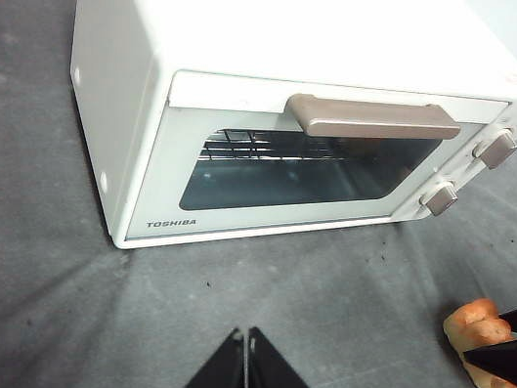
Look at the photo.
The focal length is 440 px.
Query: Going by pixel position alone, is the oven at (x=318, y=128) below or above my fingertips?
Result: Above.
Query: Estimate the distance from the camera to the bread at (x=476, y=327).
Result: About 17.2 inches.
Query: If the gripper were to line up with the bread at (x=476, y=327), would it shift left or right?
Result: Right.
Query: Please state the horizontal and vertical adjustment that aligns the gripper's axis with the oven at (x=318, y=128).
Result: 1.6 inches right, 1.5 inches up.
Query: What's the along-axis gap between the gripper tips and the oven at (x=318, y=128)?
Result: About 6.3 inches.
